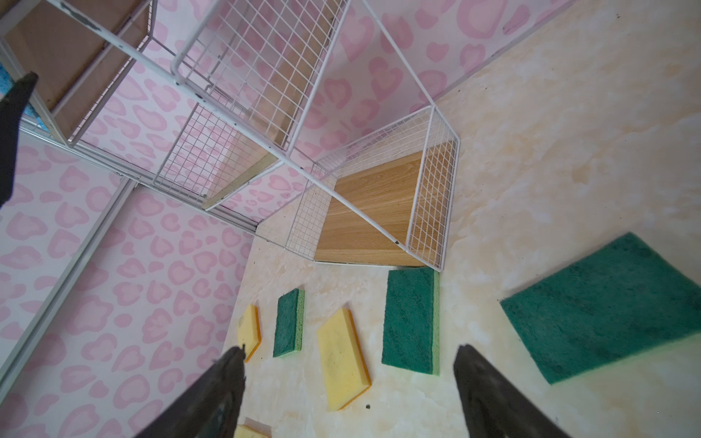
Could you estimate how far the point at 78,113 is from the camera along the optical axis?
29.7cm

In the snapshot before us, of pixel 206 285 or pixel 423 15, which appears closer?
pixel 423 15

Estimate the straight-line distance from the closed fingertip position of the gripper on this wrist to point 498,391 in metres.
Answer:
0.050

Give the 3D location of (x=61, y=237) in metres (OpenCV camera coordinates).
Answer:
(-0.738, 0.041, 0.628)

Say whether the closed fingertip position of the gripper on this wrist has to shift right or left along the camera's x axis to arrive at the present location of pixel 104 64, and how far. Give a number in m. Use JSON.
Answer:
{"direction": "left", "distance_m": 0.293}

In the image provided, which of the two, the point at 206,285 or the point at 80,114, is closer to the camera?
the point at 80,114

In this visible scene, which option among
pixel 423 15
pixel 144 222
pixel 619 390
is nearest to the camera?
pixel 619 390

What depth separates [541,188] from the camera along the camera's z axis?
0.903 ft

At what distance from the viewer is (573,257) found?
233mm

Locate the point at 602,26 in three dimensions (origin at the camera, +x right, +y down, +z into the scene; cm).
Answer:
(30.8, -22.0, 29.7)

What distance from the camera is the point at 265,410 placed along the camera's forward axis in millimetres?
476

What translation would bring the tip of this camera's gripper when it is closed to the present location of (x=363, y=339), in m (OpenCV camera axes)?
(0.024, 0.119, 0.277)

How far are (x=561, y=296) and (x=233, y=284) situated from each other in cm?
91.7

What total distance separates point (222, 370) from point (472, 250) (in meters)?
0.297

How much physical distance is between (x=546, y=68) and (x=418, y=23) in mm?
200

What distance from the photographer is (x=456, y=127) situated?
40.0 cm

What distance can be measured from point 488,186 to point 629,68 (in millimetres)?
171

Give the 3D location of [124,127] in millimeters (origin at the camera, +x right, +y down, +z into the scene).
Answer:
(-586, -227, 641)

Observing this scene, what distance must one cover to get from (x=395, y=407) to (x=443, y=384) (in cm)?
7.0

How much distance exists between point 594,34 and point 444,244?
0.983ft

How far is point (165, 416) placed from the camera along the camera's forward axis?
6.2cm

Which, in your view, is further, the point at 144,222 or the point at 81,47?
the point at 144,222

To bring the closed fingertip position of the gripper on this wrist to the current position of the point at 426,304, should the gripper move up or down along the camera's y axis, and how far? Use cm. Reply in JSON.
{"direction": "down", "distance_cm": 4.6}

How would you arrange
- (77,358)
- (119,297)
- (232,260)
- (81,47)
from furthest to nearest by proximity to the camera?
1. (232,260)
2. (119,297)
3. (77,358)
4. (81,47)

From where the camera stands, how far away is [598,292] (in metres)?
0.197

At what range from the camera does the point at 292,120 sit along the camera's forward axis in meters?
0.189

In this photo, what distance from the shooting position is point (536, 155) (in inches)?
11.54
